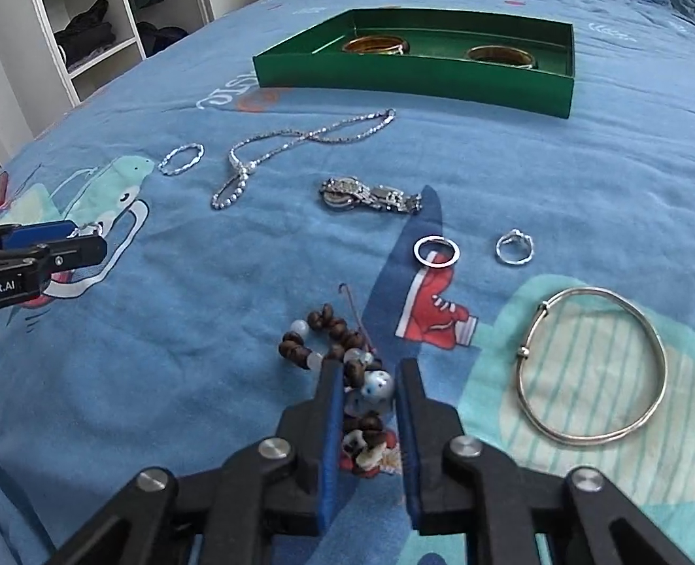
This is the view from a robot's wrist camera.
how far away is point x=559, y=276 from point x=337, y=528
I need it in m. roughly 0.141 m
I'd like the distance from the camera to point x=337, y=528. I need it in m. roughly 0.120 m
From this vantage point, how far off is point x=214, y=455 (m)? roughly 0.144 m
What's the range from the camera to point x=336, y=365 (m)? roughly 0.114 m
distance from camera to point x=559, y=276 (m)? roughly 0.166 m
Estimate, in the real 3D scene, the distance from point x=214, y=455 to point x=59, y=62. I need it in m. roughly 1.286 m
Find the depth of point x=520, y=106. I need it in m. roughly 0.267 m
